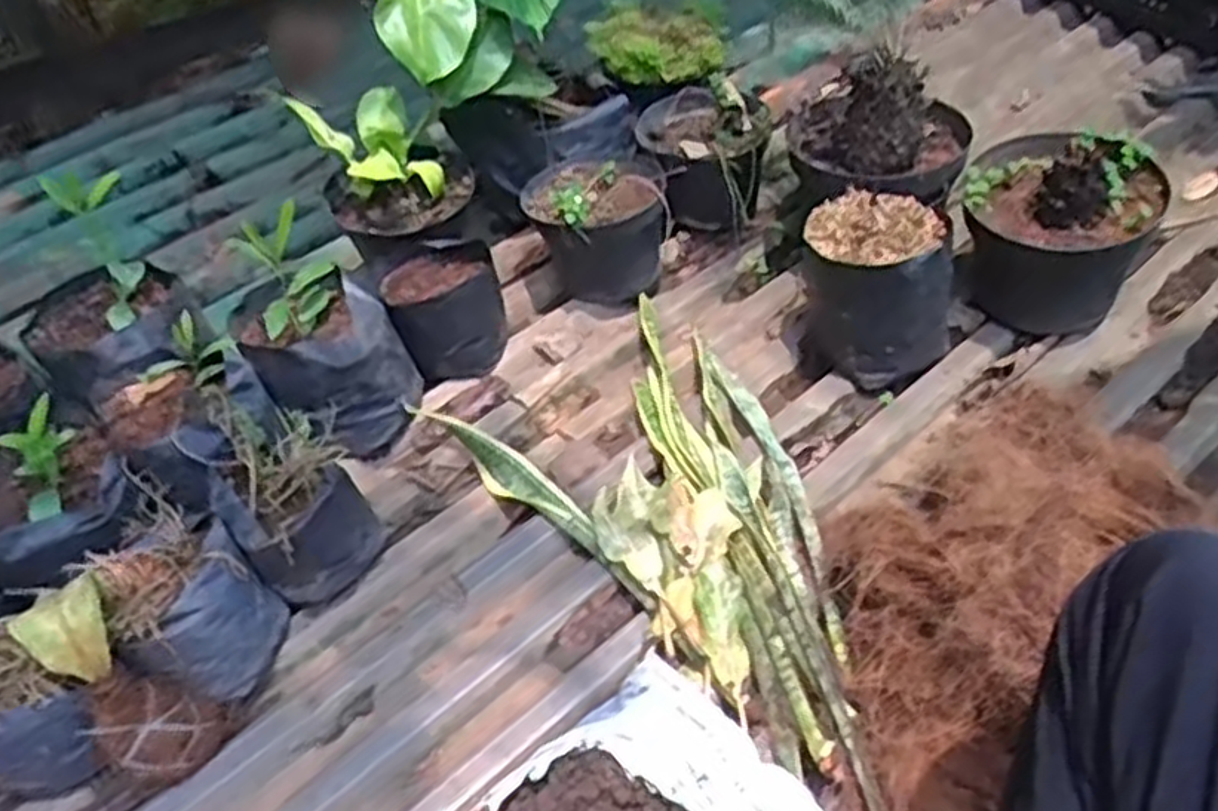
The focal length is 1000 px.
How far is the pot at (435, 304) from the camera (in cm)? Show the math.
Opposite edges: (423, 248), (466, 379)
True size ≈ 15.5 cm
Size in the image = √((466 - 423)² + (379 - 248)²) = 138 px
Distance from the camera = focal length · true size / size in the image = 1000 · 15.5 / 138 = 112.3 cm
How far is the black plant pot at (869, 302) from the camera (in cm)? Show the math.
Opposite edges: (877, 192), (877, 392)
True size ≈ 22.0 cm
Size in the image = 392 - 192 = 200 px
Distance from the camera = focal length · true size / size in the image = 1000 · 22.0 / 200 = 110.0 cm
